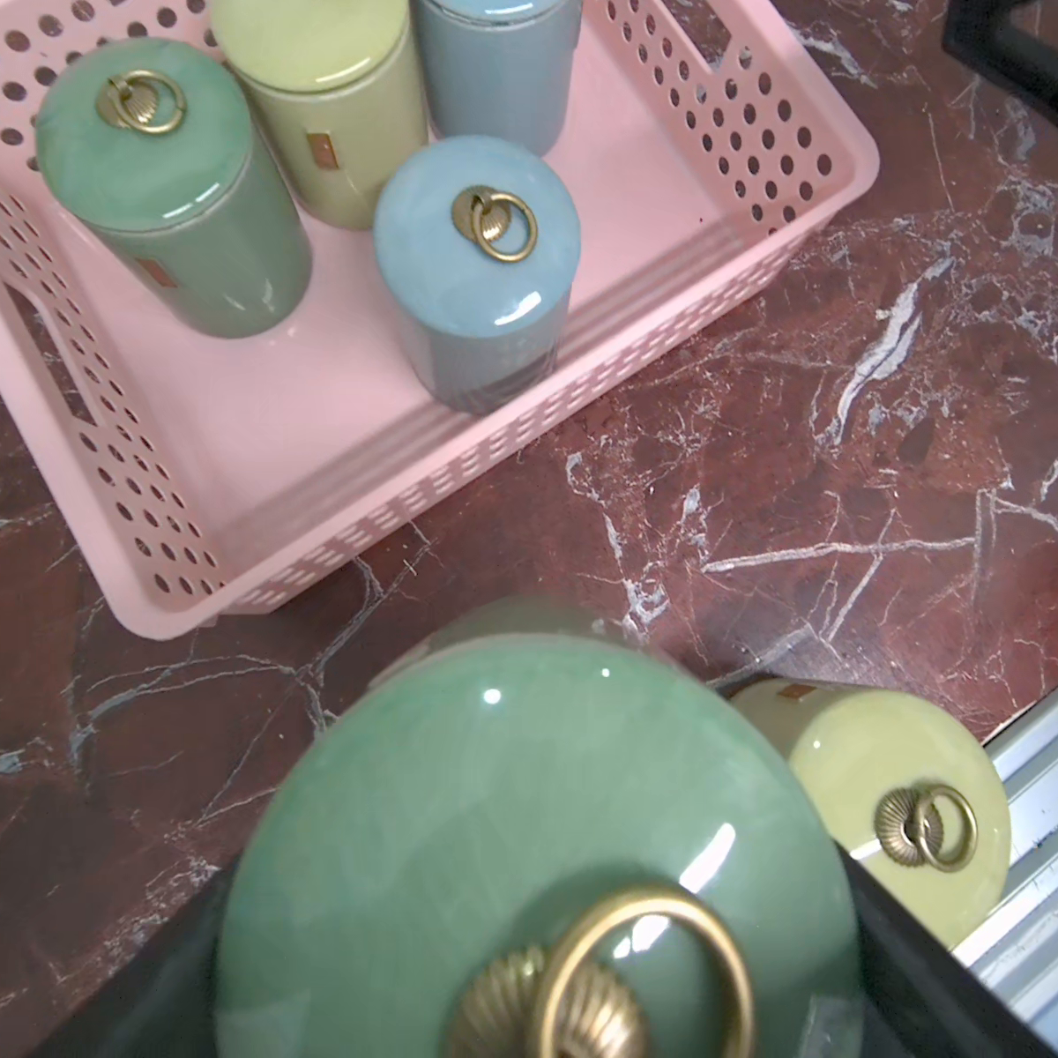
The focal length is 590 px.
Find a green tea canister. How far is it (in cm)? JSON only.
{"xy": [517, 807], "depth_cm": 6.5}
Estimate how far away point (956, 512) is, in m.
0.31
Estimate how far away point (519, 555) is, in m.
0.30
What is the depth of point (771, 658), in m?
0.29
